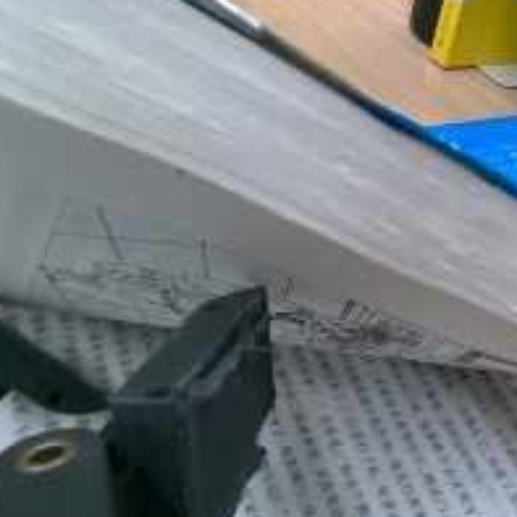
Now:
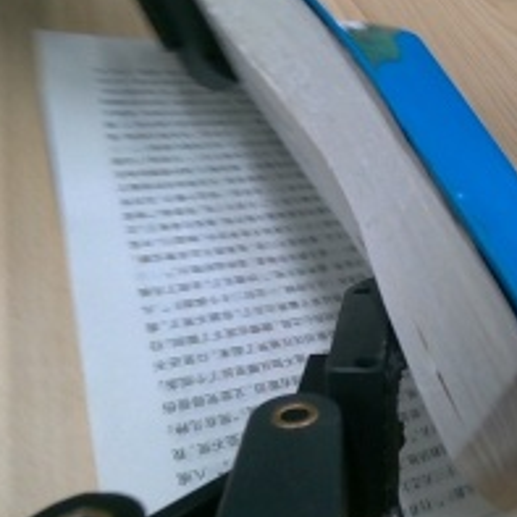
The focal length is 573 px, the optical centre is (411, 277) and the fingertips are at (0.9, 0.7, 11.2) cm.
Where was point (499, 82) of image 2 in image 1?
[354, 25]
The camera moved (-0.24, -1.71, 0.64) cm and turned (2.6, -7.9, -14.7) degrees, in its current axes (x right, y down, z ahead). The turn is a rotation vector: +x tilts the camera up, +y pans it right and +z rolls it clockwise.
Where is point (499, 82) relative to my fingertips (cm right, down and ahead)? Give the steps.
In image 1: (354, 25)
Lens distortion: small
Without the rotation = (354, 25) rotated by (-2.6, 7.9, 14.7) degrees = (494, 58)
Parallax in y = 58 - 82 = -24 px
Pixels from centre = 58 - 277 = -219 px
Depth = (focal length * move down - pixels from centre * move ahead) / parallax = (573 * (-1.71) - (-219) * 0.64) / (-24) = (-979.83 - (-140.16)) / (-24) = -839.67 / (-24) = 35.0 cm
Right of the camera = (x - centre x) * depth / focal length = (499 - 411) * 35.0 / 573 = 5.4 cm
Down from the camera = (y - centre y) * depth / focal length = (82 - 277) * 35.0 / 573 = -11.9 cm
From the fingertips = (right, down, depth) - fingertips = (5.4, -11.9, 35.0) - (0.9, 0.7, 11.2) = (4.5, -12.6, 23.8) cm
If I closed now, would that point be between the fingertips? no
